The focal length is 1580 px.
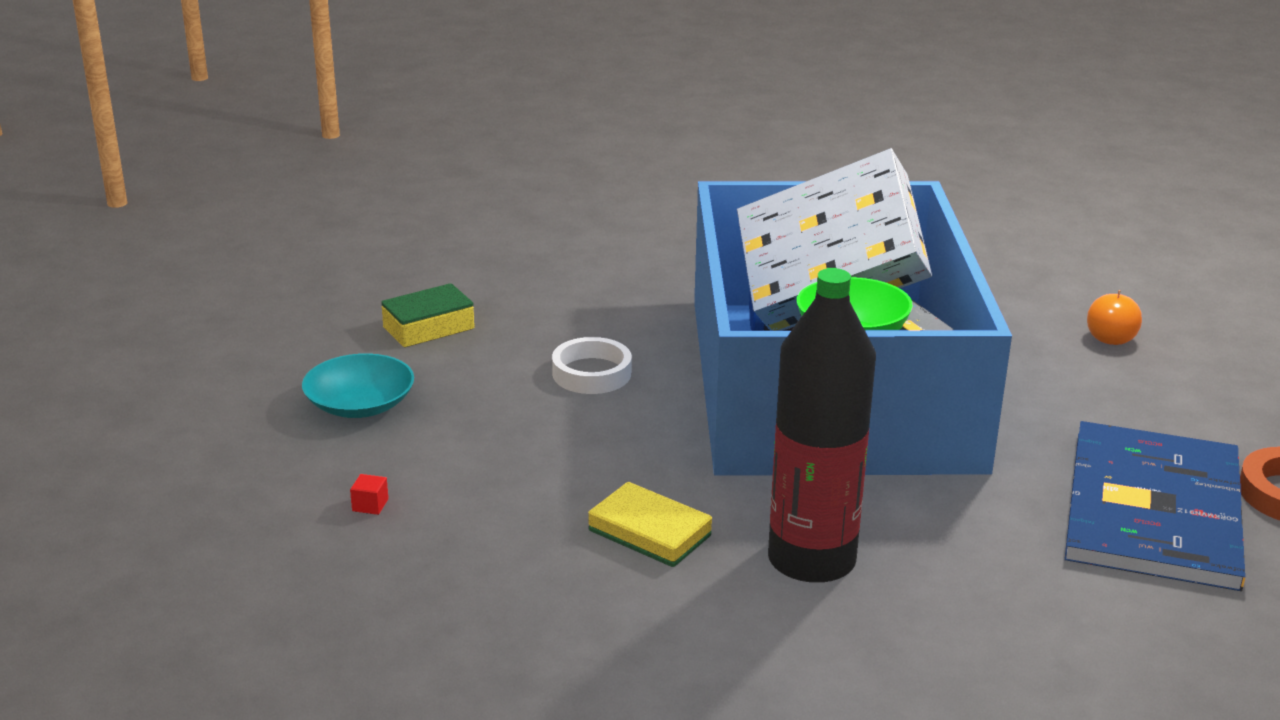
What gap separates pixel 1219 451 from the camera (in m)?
1.713

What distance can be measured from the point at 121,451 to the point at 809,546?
76.2 cm

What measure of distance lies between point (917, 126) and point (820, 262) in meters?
0.870

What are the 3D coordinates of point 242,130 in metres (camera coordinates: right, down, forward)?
(-0.641, -0.370, 2.551)

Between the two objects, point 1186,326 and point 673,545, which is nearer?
point 673,545

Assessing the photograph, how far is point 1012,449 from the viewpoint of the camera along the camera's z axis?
174.6 cm

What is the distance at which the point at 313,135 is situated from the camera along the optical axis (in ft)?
8.317

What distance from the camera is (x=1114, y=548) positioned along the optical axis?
5.110ft

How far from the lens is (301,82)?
108.26 inches

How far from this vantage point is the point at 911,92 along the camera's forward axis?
2737mm

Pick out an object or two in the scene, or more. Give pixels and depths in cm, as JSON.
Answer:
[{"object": "bowl", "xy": [358, 384], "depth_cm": 184.4}, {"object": "sponge", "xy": [427, 315], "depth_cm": 192.7}]

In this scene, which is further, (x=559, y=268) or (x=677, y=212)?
(x=677, y=212)

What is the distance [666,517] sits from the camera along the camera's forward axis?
5.198 feet

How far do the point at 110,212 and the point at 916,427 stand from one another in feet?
4.079

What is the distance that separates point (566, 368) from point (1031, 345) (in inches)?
22.85

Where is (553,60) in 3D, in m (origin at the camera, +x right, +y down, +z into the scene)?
(-0.157, -0.543, 2.864)

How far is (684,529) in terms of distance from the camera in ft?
5.141

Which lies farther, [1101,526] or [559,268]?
[559,268]
